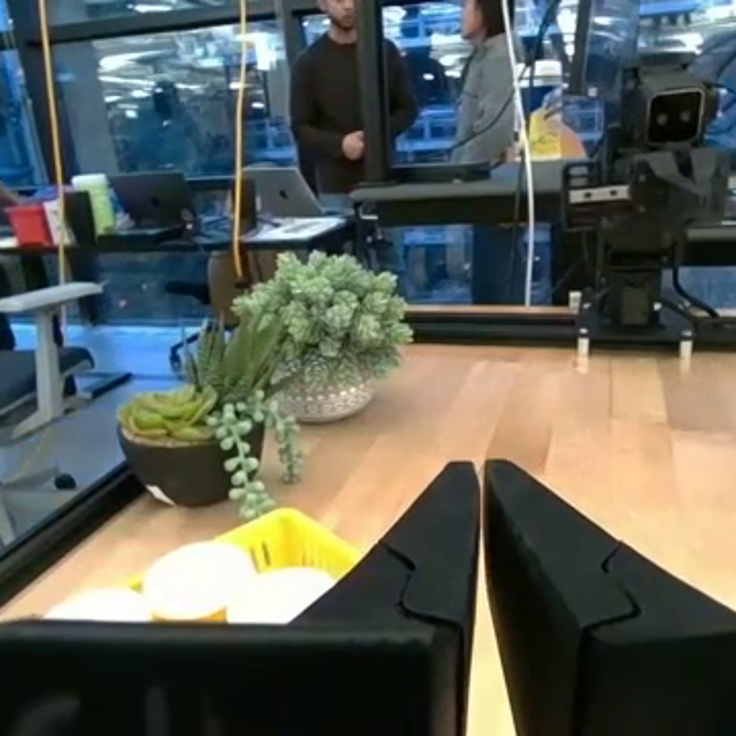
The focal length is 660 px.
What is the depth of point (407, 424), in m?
0.58
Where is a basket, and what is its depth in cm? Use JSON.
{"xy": [285, 540], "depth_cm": 33.6}
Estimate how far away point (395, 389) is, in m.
0.66
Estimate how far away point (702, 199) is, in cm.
46.6
